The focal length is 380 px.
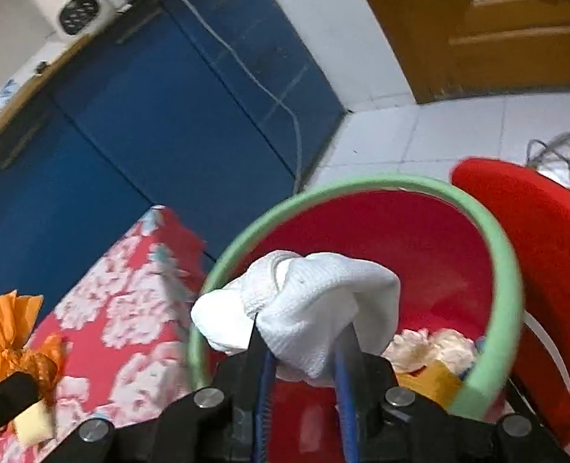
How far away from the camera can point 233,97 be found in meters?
1.014

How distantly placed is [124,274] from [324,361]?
0.367 metres

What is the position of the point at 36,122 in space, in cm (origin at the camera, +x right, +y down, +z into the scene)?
(-51.4, -22.1, 64.2)

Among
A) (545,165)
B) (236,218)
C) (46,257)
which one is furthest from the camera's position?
(236,218)

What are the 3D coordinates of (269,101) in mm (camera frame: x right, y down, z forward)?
(-49, -396, 1115)

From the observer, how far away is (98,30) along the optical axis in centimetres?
70.6

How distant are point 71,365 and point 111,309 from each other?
0.280 ft

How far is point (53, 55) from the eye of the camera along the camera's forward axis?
1.043 m

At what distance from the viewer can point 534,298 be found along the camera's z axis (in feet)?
1.024

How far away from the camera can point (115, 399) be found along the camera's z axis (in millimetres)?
286

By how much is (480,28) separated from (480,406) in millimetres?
1079

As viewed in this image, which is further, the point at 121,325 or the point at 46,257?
the point at 46,257

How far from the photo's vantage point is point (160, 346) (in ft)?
0.967

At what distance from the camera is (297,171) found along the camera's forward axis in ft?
4.025

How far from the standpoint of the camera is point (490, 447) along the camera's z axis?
0.064 m

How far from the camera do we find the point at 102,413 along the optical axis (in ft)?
0.932

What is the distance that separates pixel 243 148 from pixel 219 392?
3.338 feet

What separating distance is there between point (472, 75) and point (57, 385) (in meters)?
1.255

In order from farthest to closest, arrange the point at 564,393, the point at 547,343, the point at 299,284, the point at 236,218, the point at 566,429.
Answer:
the point at 236,218, the point at 547,343, the point at 564,393, the point at 566,429, the point at 299,284

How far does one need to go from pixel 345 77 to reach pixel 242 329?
130.9 centimetres

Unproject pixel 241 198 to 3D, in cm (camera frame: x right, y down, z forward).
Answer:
(-12.2, -9.4, 106.5)

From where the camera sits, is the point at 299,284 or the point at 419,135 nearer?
the point at 299,284

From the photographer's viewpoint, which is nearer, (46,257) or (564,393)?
(564,393)
